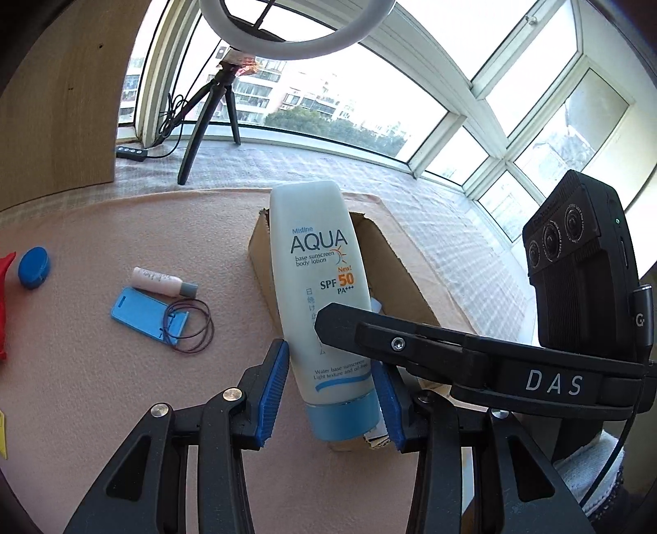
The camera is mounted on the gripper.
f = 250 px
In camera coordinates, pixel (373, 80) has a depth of 49.2 cm.
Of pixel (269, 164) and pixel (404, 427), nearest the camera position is pixel (404, 427).
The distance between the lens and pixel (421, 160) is 82.2 cm.
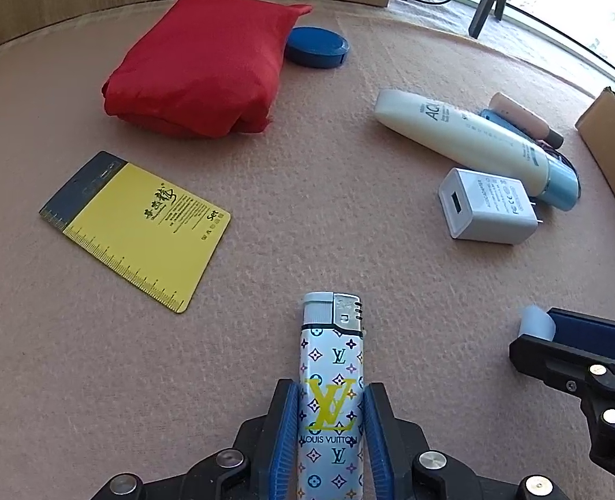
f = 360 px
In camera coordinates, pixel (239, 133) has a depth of 18.0 cm.
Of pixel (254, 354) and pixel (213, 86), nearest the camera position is pixel (254, 354).
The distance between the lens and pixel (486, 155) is 17.8 cm.
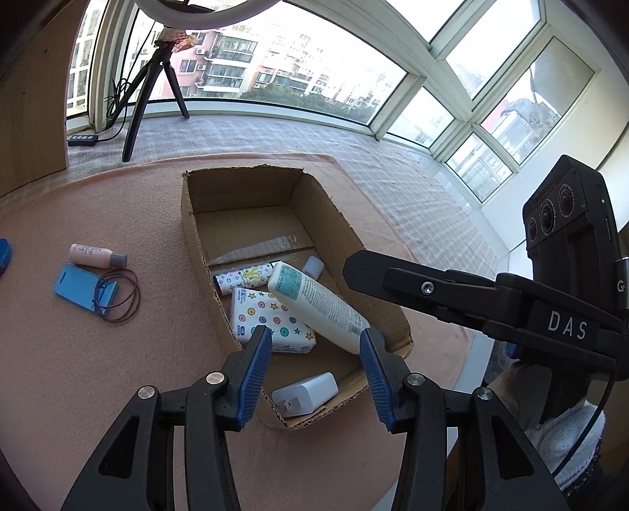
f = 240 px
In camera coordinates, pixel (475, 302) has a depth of 6.6 cm.
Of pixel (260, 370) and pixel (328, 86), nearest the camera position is pixel (260, 370).
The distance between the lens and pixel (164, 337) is 17.5 cm.
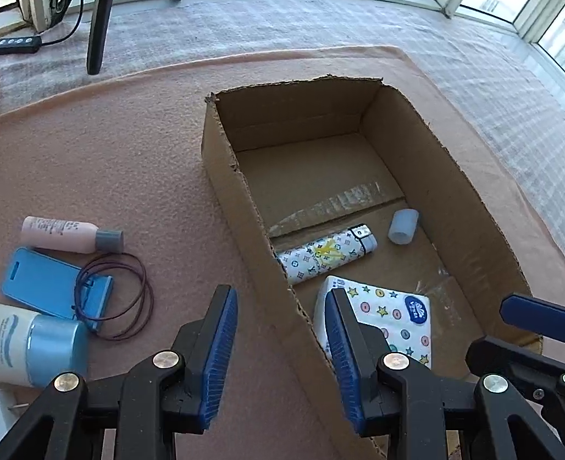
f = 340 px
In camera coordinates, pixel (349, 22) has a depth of 44.7 cm.
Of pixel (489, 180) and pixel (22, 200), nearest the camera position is pixel (22, 200).
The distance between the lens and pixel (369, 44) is 42.5 cm.
